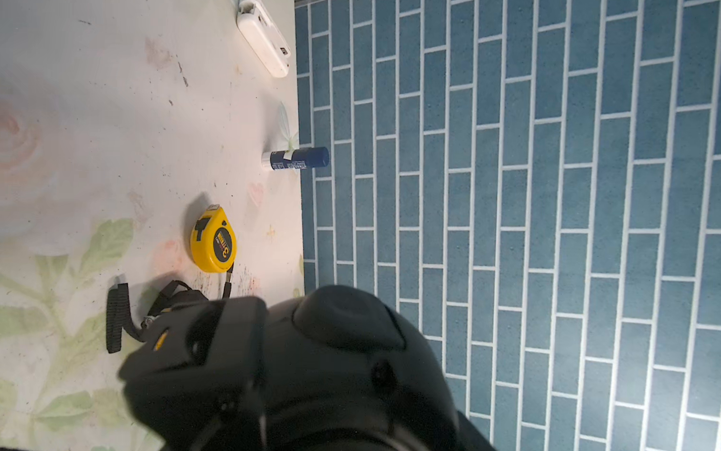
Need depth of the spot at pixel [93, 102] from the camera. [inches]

8.6 in.

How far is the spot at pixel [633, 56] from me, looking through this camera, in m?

0.501 m.

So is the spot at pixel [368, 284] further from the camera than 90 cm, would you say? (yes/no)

No.

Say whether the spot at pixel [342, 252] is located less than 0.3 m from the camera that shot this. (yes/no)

No.

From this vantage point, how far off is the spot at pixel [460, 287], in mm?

581 mm.

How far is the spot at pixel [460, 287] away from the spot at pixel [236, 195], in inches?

15.9 in.

